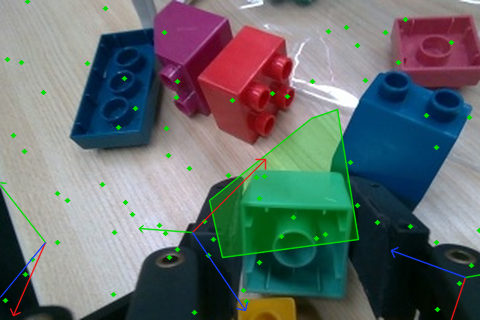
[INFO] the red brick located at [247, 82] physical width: 4.0 centimetres.
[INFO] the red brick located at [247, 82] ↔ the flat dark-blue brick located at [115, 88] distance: 7.6 centimetres.
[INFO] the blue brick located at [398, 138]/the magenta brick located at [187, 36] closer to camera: The blue brick.
